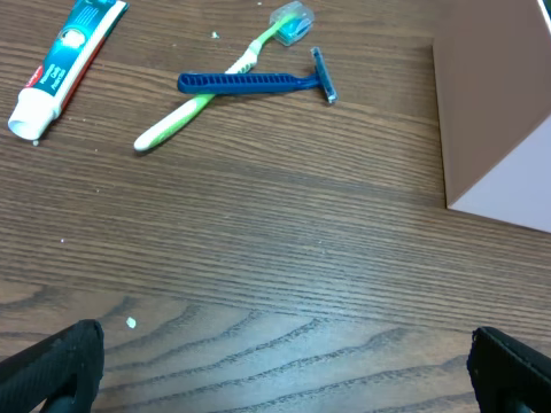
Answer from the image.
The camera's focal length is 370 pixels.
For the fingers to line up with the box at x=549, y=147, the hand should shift 5 in right.
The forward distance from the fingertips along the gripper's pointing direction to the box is 4 in.
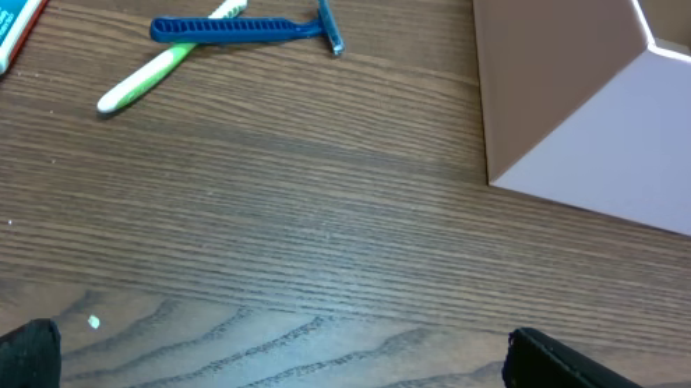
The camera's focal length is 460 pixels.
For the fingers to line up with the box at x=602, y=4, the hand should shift 5 in right.
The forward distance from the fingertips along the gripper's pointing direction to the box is 6 in.
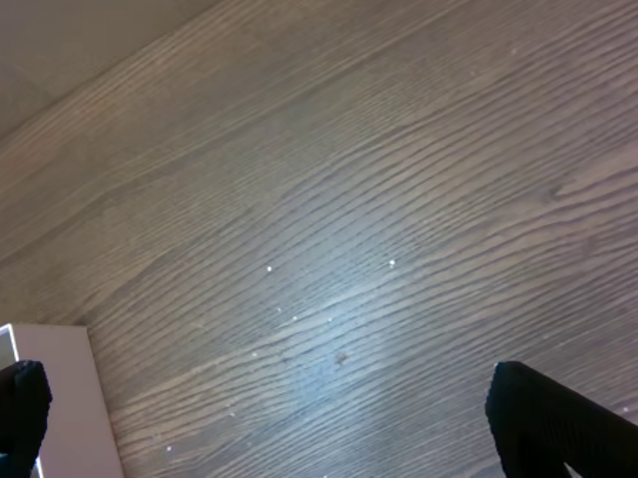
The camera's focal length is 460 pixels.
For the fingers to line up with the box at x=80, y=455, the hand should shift 6 in left.
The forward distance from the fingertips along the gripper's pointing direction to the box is 8 in.
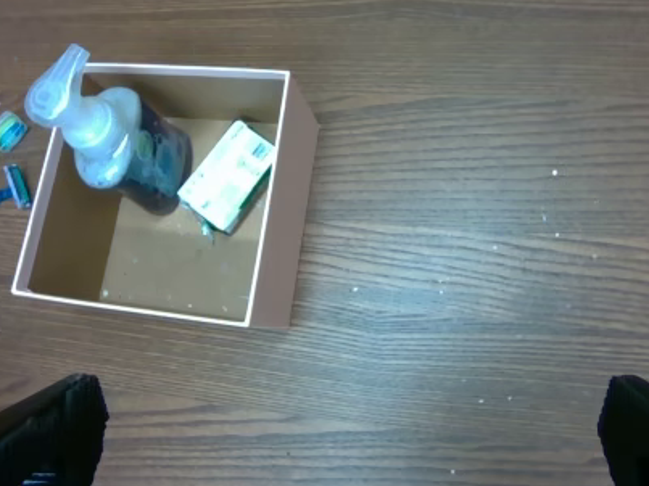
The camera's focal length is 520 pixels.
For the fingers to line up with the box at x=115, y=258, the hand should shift 8 in left.
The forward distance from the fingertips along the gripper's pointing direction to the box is 14 in.
